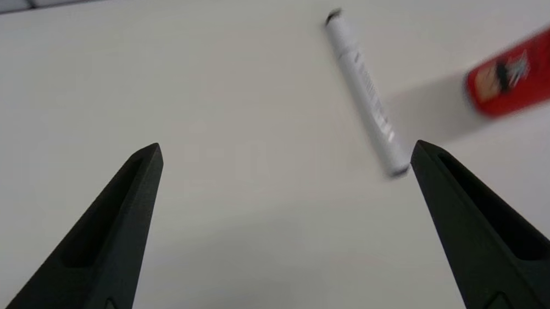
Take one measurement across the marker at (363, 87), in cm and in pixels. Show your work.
Physical size ~ 16.2 cm
Edges: (330, 12), (401, 173)
Size in pixels = sqrt((401 - 330)**2 + (173 - 12)**2) = 176 px
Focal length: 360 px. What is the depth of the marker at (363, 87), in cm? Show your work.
Distance = focal length * physical size / size in pixels = 360 * 16.2 / 176 = 33.1 cm
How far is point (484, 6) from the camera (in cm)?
37.0
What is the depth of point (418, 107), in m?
0.332
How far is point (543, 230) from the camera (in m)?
0.334
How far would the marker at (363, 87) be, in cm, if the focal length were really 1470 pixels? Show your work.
Distance = focal length * physical size / size in pixels = 1470 * 16.2 / 176 = 135.3 cm
